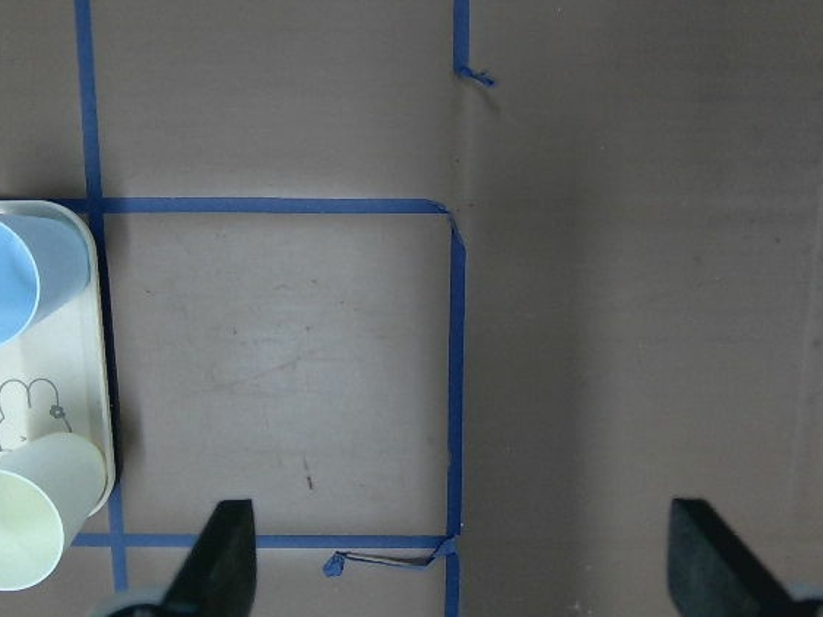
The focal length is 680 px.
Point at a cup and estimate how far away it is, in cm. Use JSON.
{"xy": [18, 510], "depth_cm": 45.3}
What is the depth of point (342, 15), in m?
0.43
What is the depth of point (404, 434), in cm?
47.0
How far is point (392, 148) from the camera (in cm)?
44.0
